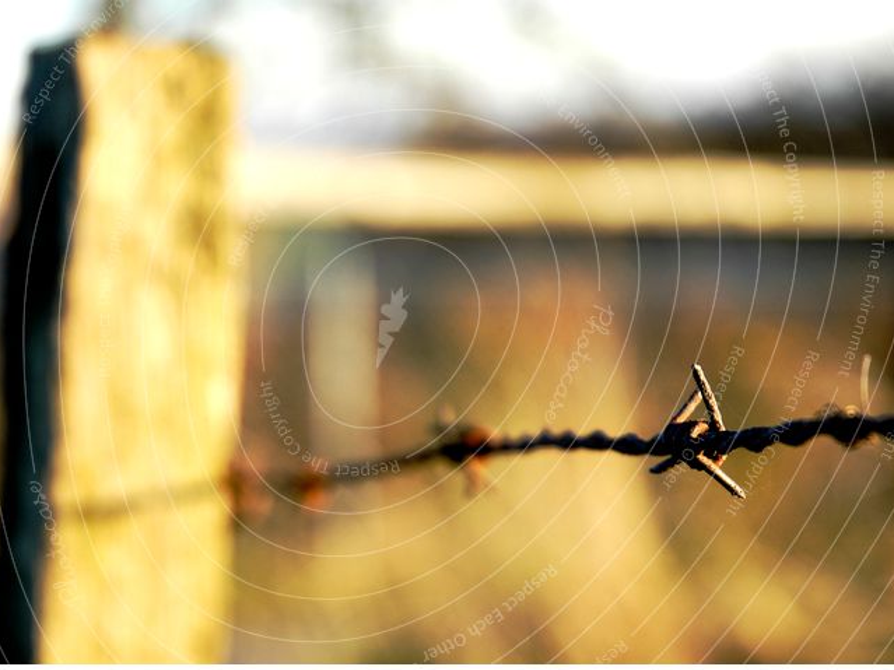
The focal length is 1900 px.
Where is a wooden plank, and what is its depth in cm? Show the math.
Pixel: (146, 362)
Edge pixels: (133, 660), (158, 48)
Span in the image = √((158 − 133)² + (660 − 48)²) = 613 px
True span ≈ 36.0 cm
Distance from the camera = focal length × true span ÷ span in the image = 1900 × 36.0 ÷ 613 = 111.6 cm
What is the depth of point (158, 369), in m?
1.121
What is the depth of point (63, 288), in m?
1.097
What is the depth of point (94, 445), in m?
1.103
